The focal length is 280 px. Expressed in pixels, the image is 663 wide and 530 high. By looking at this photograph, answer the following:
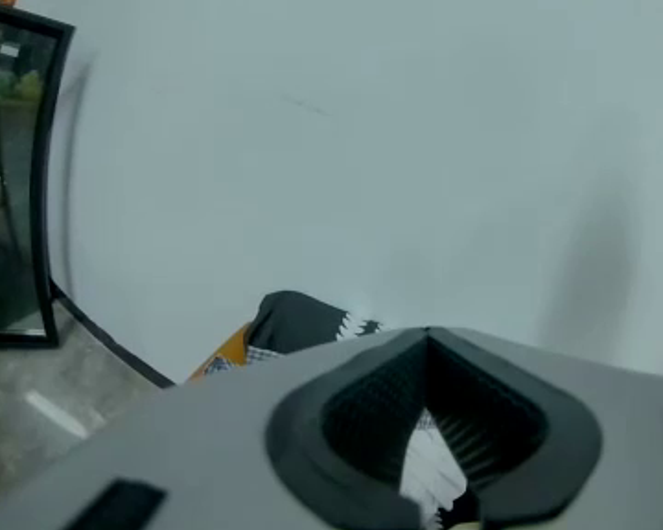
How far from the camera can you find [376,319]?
567mm

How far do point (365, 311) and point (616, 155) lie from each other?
1.876 ft

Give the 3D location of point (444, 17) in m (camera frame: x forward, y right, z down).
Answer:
(0.302, 0.157, -0.390)

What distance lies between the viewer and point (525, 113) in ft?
1.064

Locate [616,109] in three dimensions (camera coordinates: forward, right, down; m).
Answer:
(0.260, 0.479, -0.248)

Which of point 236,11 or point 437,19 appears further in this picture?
point 236,11

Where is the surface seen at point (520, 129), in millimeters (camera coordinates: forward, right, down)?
(339, 298, -212)

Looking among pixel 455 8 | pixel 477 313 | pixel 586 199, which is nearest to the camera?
pixel 455 8

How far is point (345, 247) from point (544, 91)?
0.451 m

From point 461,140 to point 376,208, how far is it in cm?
18.7

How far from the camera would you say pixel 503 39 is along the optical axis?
0.285 metres

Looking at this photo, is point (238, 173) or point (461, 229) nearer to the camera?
point (461, 229)

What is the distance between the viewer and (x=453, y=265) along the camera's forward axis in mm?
474

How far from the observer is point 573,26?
0.228 m

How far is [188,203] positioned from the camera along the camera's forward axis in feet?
1.948

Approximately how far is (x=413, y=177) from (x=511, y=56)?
0.268m

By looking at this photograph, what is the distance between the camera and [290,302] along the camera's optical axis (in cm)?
58.8

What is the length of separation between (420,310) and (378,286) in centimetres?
9.6

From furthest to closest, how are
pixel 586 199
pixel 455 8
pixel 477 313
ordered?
pixel 477 313, pixel 586 199, pixel 455 8

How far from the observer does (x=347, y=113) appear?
0.419 metres

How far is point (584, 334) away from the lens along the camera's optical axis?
17.91 inches

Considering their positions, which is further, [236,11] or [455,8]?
[236,11]

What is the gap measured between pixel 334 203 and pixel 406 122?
189mm
